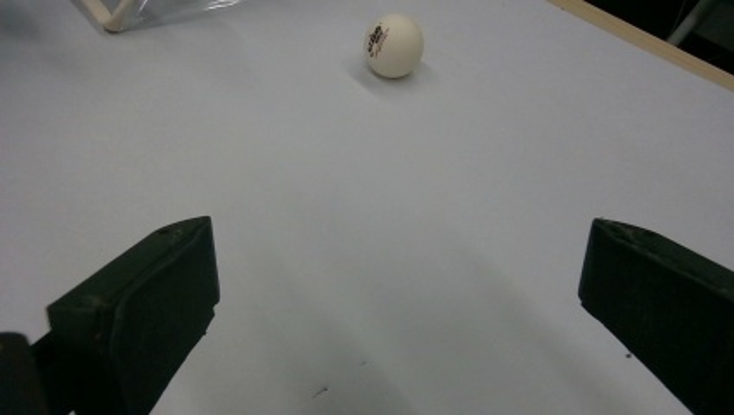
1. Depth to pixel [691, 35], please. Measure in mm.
1254 mm
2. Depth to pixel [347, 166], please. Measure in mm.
208 mm
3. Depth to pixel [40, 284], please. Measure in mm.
151 mm
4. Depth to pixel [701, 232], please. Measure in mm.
209 mm
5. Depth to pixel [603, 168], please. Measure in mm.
231 mm
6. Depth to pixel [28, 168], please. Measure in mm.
184 mm
